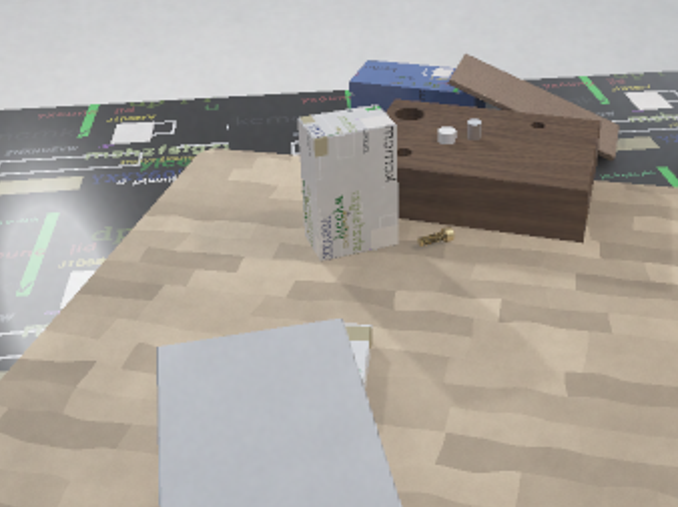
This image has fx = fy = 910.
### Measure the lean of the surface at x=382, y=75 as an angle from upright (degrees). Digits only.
89

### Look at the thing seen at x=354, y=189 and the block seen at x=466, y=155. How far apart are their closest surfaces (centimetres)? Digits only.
0.6

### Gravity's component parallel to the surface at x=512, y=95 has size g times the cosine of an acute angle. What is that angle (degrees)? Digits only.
69

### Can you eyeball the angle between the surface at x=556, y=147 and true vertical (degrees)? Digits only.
90

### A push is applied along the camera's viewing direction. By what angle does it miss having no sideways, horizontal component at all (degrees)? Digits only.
57

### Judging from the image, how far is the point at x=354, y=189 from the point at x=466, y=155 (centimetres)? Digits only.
9.4

